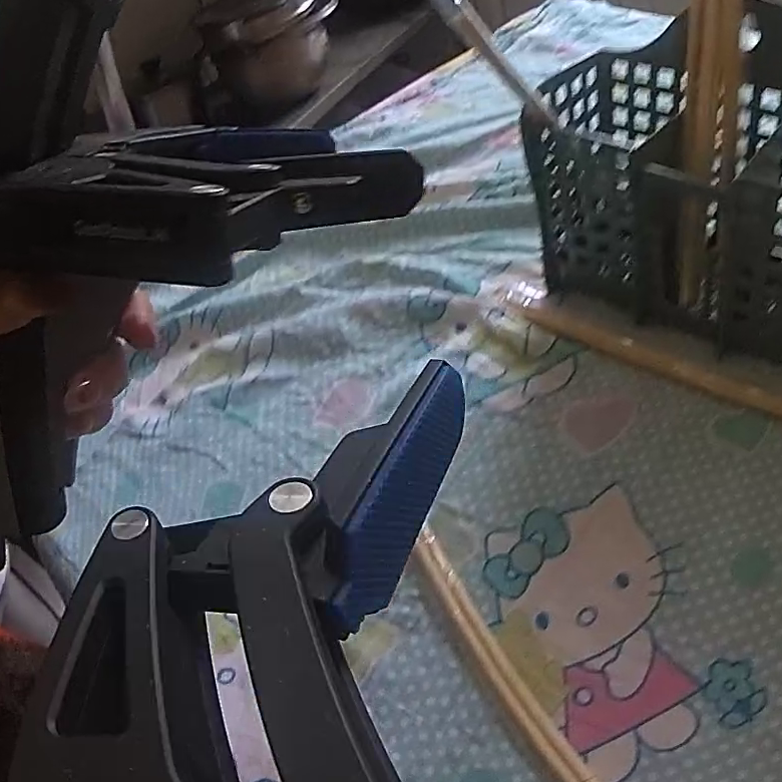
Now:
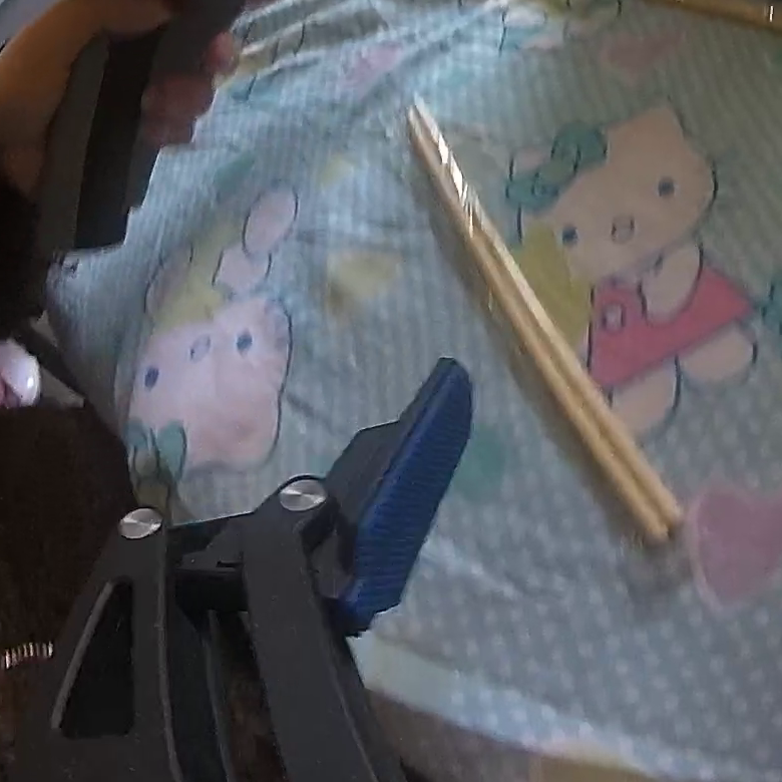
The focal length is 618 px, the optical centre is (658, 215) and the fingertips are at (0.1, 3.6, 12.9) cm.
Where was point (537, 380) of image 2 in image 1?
[524, 737]
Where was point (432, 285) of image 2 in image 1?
[429, 654]
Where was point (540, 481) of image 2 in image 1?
out of view
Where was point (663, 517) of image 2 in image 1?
out of view
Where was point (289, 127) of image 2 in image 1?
[272, 458]
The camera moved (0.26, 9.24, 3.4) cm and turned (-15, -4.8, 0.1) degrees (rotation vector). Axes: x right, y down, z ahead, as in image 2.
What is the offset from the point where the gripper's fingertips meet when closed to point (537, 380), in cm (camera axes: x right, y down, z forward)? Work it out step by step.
Same point in image 1: (524, 737)
Lens distortion: too large to triangulate
Estimated depth ≈ 16.4 cm
Right of the camera ≈ -3.3 cm
Down from the camera ≈ 4.6 cm
From the fingertips = (right, down, depth) − fingertips = (-3.3, 4.6, 16.4) − (0.1, 3.6, 12.9) = (-3.4, 1.0, 3.5) cm
Is that point where the fingertips would close? no
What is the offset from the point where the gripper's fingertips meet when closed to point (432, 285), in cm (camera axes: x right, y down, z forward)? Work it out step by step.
Same point in image 1: (429, 654)
Lens distortion: too large to triangulate
Estimated depth ≈ 18.8 cm
Right of the camera ≈ -7.2 cm
Down from the camera ≈ 2.2 cm
From the fingertips = (right, down, depth) − fingertips = (-7.2, 2.2, 18.8) − (0.1, 3.6, 12.9) = (-7.3, -1.4, 5.9) cm
Is that point where the fingertips would close? no
